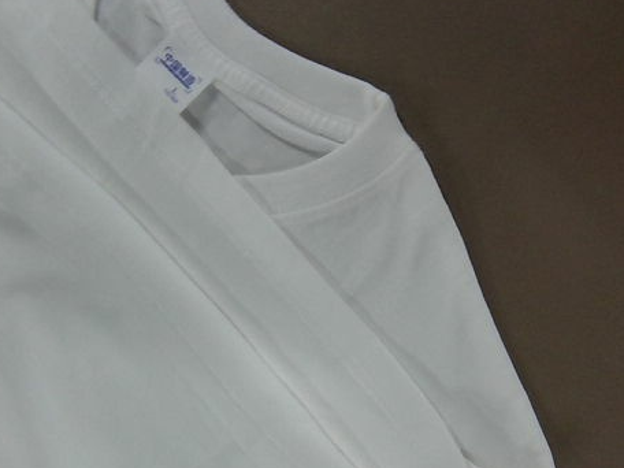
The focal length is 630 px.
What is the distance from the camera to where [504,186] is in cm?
27.6

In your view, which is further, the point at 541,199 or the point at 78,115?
the point at 78,115

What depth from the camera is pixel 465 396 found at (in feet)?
0.953

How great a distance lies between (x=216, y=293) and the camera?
31.5 centimetres

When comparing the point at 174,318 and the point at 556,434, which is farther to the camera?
the point at 174,318

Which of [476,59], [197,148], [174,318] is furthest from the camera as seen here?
[174,318]

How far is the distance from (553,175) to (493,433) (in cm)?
11.8

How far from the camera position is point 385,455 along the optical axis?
0.995ft

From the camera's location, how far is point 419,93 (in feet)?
0.912

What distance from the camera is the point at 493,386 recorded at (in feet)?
0.942

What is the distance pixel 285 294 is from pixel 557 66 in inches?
6.10

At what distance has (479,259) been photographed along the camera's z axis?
0.928 feet

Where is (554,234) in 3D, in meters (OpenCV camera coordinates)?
(0.104, 0.000, 0.275)

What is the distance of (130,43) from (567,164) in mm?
202

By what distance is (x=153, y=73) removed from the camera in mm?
297

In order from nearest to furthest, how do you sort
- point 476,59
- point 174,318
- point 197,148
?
1. point 476,59
2. point 197,148
3. point 174,318

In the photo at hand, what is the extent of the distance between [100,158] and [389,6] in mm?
154

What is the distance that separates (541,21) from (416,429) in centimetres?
18.7

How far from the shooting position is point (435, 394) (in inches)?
11.57

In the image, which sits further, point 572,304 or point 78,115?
point 78,115

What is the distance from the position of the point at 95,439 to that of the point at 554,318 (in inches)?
9.84

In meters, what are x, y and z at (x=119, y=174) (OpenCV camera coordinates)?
(-0.095, -0.029, 0.312)

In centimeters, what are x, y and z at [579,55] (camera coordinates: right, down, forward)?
(10.8, -7.2, 26.3)
